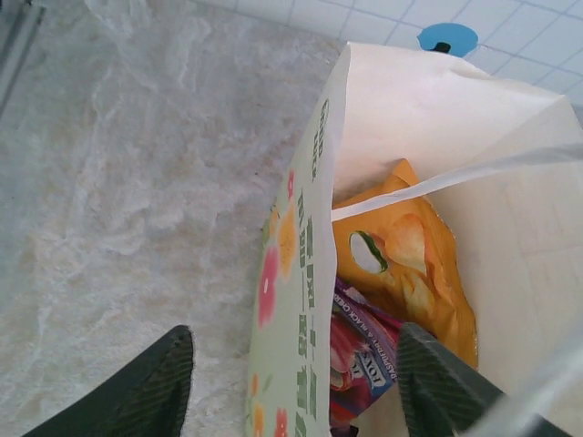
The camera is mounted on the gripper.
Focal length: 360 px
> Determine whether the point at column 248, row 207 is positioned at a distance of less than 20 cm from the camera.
No.
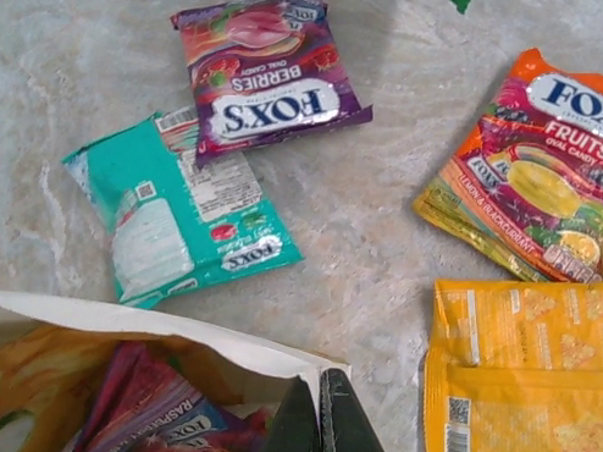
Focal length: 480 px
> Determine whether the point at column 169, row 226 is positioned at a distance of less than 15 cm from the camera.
No.
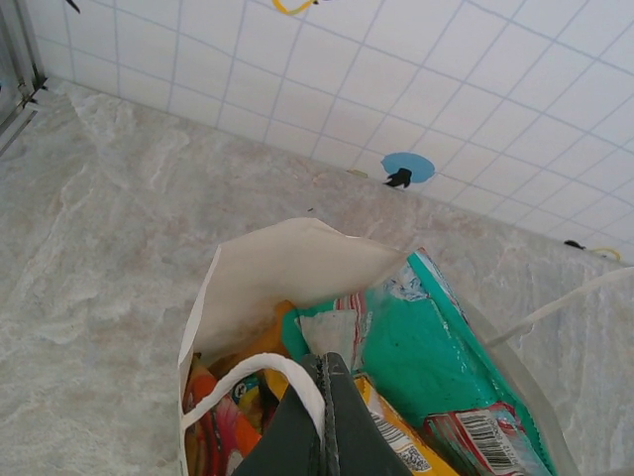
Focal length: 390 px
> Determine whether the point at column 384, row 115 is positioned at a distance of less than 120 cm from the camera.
Yes.
